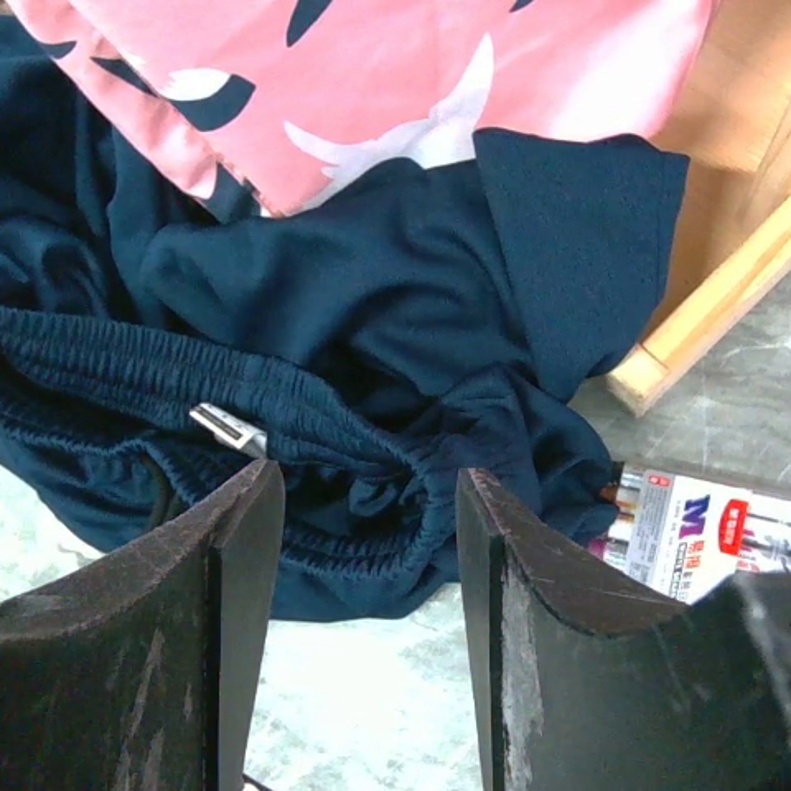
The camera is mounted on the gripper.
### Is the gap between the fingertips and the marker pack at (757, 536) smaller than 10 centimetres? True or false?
false

